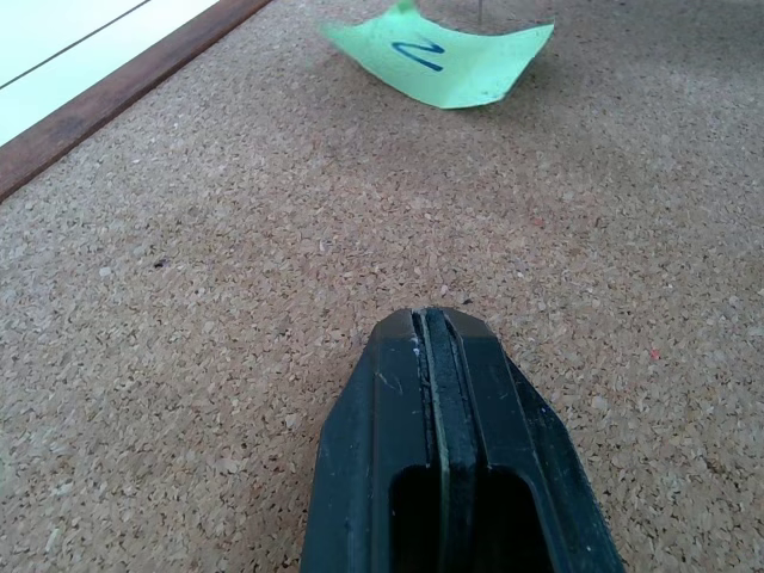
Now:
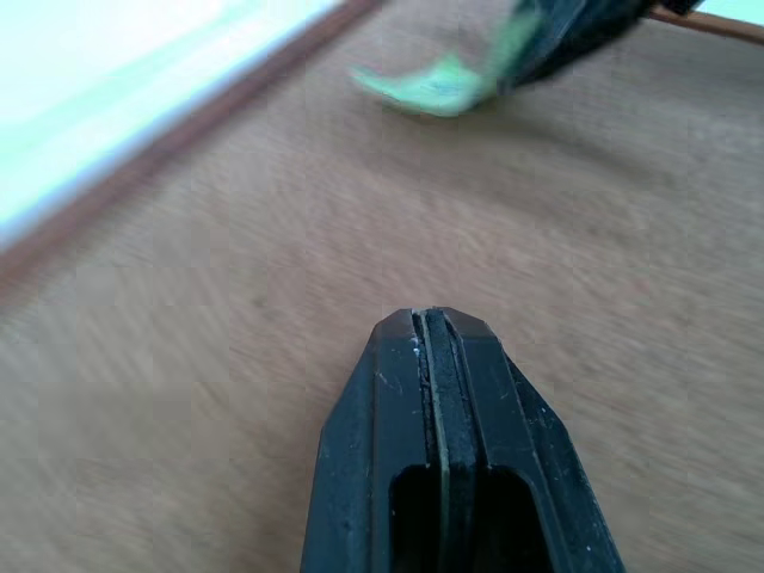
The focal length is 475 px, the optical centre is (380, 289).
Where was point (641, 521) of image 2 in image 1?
moved
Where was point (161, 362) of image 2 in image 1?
[55, 310]
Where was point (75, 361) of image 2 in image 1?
out of view
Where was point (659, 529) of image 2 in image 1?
moved
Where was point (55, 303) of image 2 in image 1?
out of view
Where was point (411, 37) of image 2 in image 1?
out of view
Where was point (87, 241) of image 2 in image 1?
out of view
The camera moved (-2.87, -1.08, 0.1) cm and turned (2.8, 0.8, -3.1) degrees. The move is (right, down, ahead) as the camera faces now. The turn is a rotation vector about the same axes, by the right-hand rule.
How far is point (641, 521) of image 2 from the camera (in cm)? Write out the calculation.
Same point in image 1: it moved, so can't triangulate
Depth ≈ 9.1 cm
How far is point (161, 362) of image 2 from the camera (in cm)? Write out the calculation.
Same point in image 1: (55, 310)
Lens distortion: small
Without the rotation = (55, 310) rotated by (-2.8, -0.8, 3.1) degrees = (43, 316)
Parallax in x = 43 - 161 = -118 px
Pixels from centre = 43 - 380 = -337 px
Depth = (focal length × move right - pixels from centre × move ahead) / parallax = (475 × (-2.87) - (-337) × 0.1) / (-118) = (-1363.25 - (-33.7)) / (-118) = -1329.55 / (-118) = 11.3 cm
